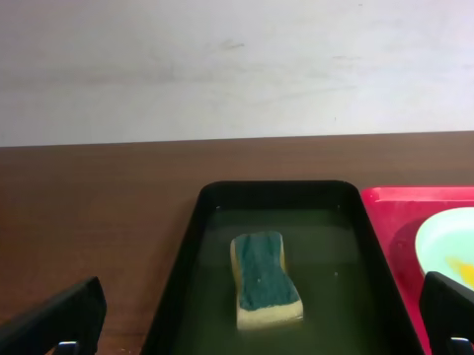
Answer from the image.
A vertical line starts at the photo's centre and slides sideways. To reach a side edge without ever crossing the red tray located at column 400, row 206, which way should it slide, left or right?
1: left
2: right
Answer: 1
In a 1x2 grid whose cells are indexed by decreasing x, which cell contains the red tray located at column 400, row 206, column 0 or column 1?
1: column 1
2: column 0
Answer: 2
